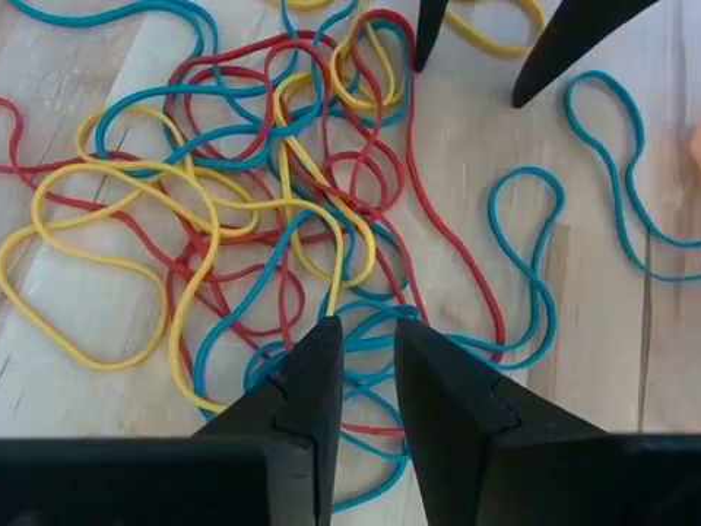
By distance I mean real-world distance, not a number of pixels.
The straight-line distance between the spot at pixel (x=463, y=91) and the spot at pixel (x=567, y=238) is 3 inches.
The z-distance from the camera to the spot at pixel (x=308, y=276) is 7 inches.
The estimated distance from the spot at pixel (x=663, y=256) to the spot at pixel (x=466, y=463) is 7 inches.
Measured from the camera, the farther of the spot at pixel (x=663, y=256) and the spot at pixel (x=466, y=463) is the spot at pixel (x=663, y=256).
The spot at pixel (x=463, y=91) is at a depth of 8 inches.
